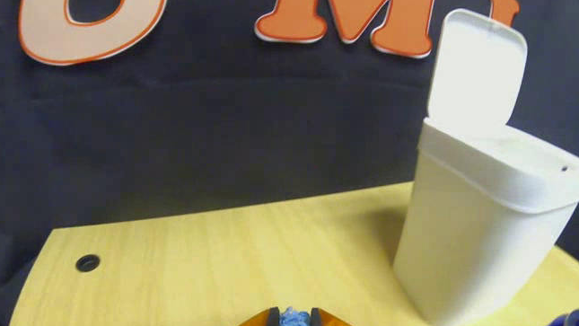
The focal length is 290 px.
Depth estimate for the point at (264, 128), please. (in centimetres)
Approximately 51.0 centimetres.

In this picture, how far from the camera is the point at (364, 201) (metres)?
The camera is 0.662 metres from the point at (364, 201).

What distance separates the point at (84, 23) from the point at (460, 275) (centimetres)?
Approximately 64.5 centimetres.

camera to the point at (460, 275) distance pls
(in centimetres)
Looks like 29.1 centimetres.

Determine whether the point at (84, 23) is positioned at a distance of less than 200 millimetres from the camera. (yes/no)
no

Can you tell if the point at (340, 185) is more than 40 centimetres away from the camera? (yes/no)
yes

